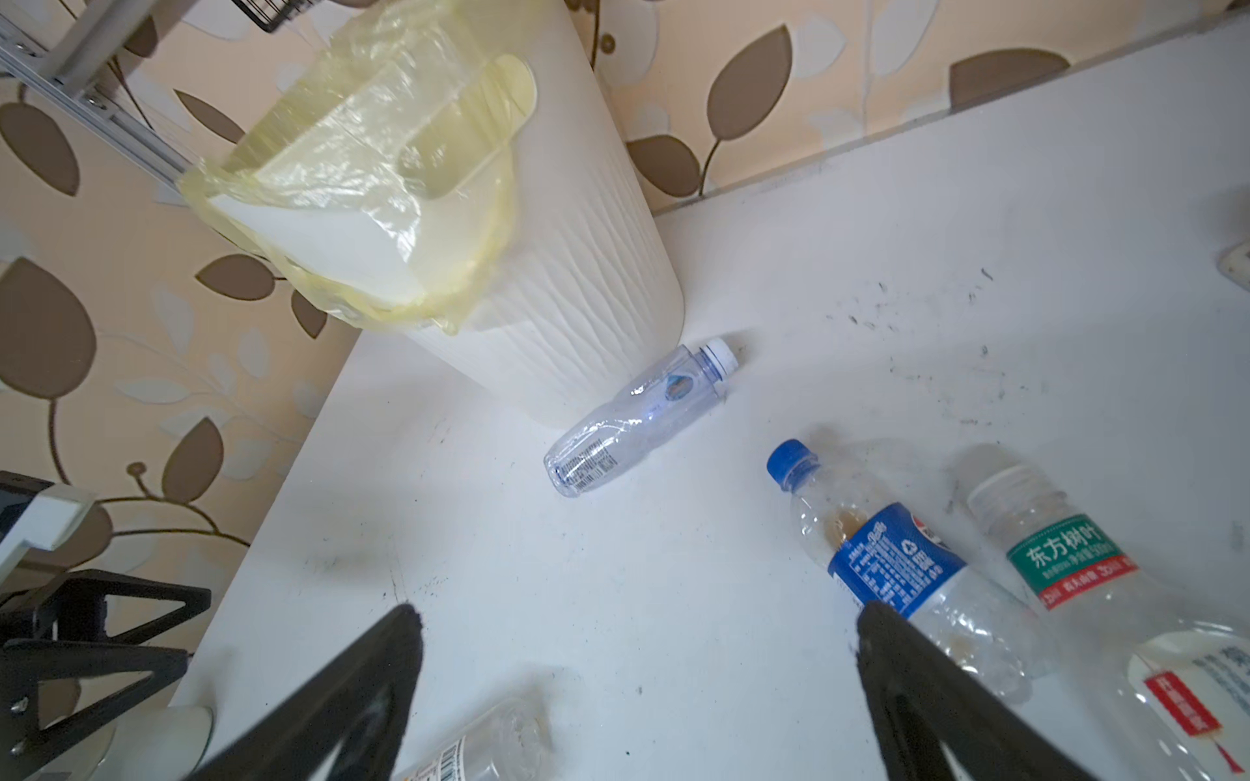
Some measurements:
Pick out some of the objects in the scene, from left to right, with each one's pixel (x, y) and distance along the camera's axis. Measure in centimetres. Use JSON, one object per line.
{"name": "yellow plastic bag", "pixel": [381, 184], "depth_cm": 21.3}
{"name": "white trash can", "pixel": [458, 179], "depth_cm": 23.0}
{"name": "clear plastic bottle", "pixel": [507, 742], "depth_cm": 29.8}
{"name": "clear plastic bottle", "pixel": [685, 384], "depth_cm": 35.8}
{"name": "clear plastic bottle", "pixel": [847, 522], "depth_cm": 24.7}

